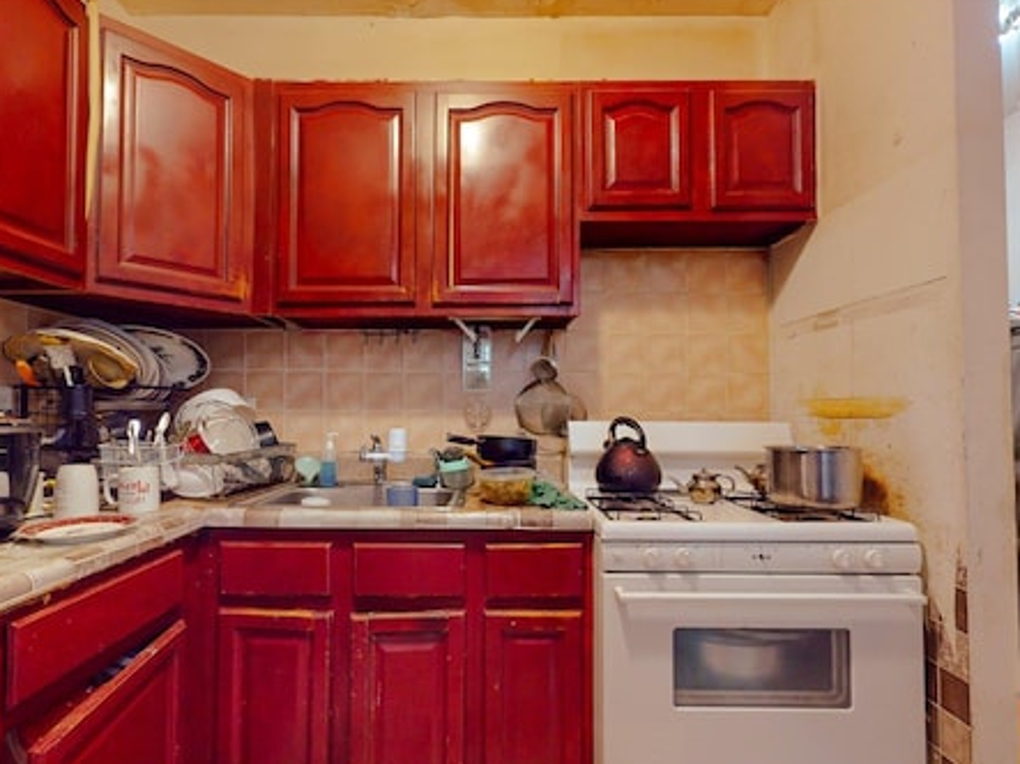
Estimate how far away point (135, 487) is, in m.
1.266
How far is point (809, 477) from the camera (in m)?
1.254
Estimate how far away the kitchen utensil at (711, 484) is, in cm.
153.2
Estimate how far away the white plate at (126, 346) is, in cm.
161.9
